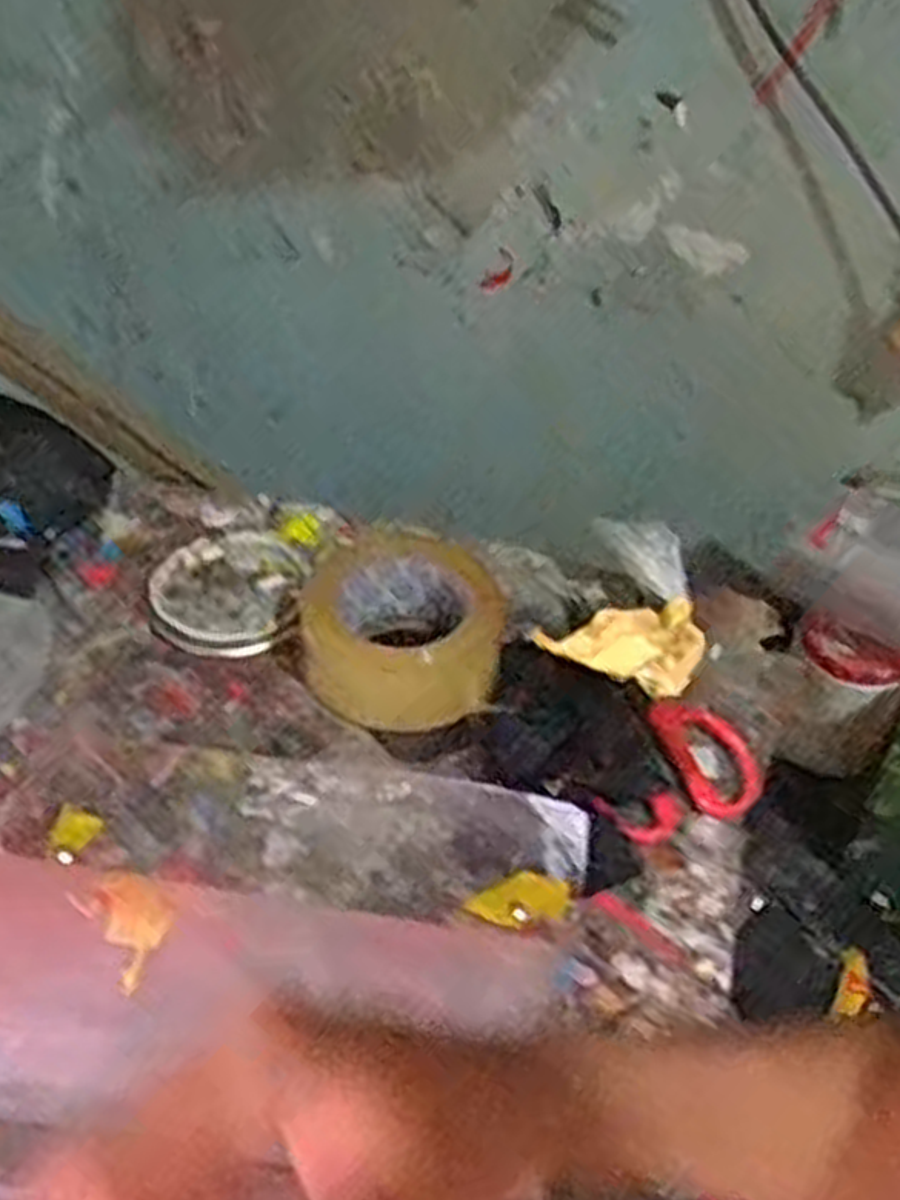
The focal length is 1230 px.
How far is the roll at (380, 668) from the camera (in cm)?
72.9
